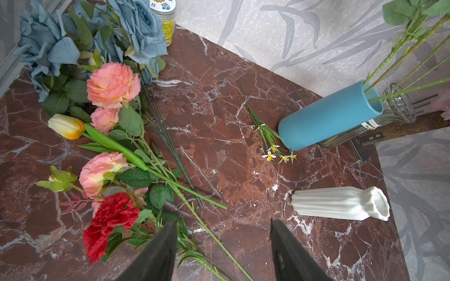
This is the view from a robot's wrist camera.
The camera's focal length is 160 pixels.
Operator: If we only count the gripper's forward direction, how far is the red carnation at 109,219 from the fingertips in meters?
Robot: approx. 0.066 metres
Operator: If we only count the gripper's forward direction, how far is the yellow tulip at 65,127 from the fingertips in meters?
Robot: approx. 0.168 metres
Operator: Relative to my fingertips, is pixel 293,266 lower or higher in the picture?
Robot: lower
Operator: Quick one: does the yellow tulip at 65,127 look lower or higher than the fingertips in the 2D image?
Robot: higher
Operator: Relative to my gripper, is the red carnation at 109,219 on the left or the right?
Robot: left
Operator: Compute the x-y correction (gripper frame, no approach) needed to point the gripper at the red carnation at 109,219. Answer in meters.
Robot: left 0.138 metres, then down 0.077 metres
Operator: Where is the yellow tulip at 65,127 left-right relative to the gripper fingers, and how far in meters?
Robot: left 0.249 metres
